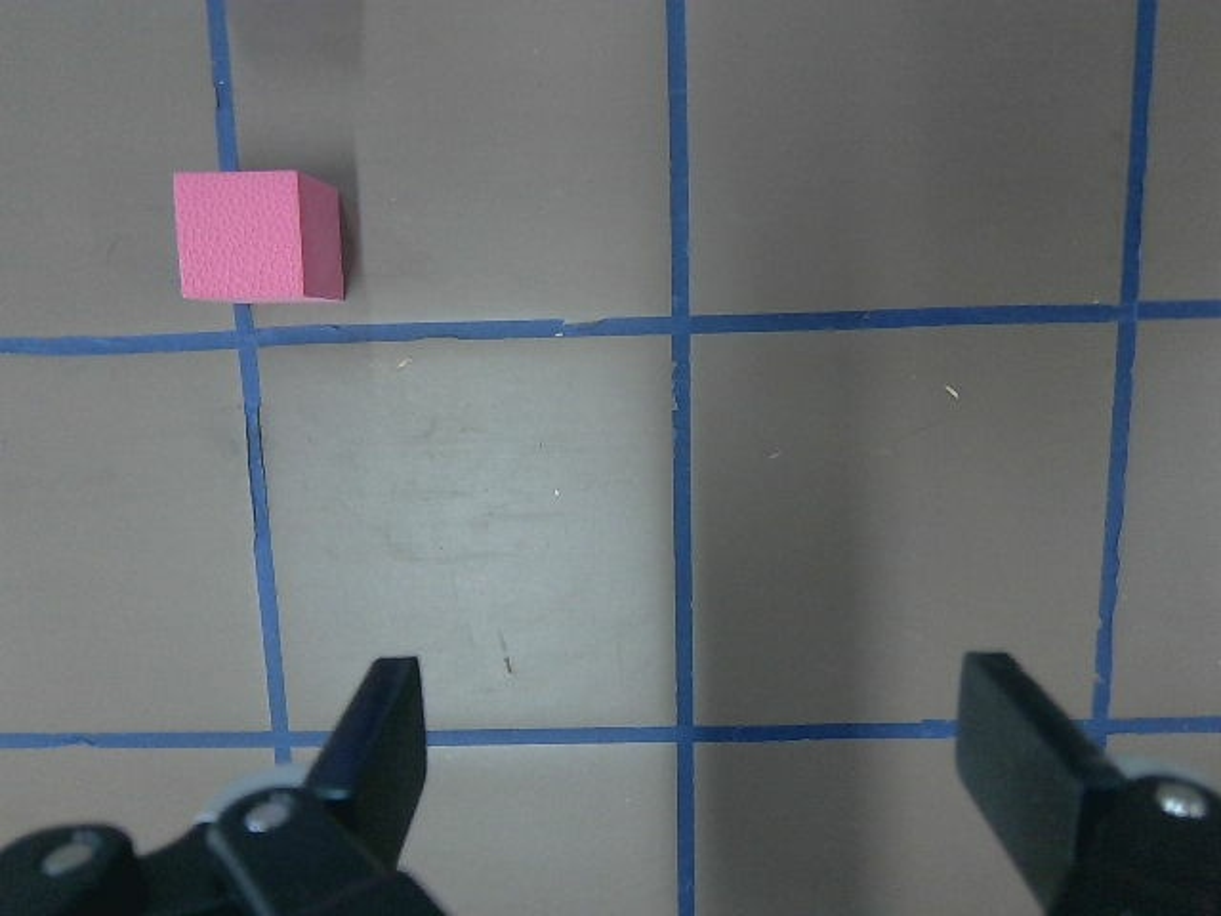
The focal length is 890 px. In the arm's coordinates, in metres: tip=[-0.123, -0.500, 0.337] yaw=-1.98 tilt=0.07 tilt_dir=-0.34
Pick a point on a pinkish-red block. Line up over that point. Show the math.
Pinkish-red block: at (256, 229)
Going straight down, the gripper lands at: (664, 440)
Error right in the image ≈ -0.195 m
Error up in the image ≈ 0.112 m
Image right, in the arm's axes = (cos(yaw), sin(yaw)) = (cos(-1.98), sin(-1.98)) = (-0.398, -0.917)
Image up, in the arm's axes = (-sin(yaw), cos(yaw)) = (0.917, -0.398)
Move = error right · image right + error up · image up = -0.195 · (-0.398, -0.917) + 0.112 · (0.917, -0.398) = (0.180, 0.134) m
Target = tip + move = (-0.123, -0.500) + (0.180, 0.134) = (0.057, -0.366) m
Length of the move = √(0.180² + 0.134²) = 0.224 m
Lined up to begin with (within 0.02 m)? 0.224 ≥ 0.02, so no
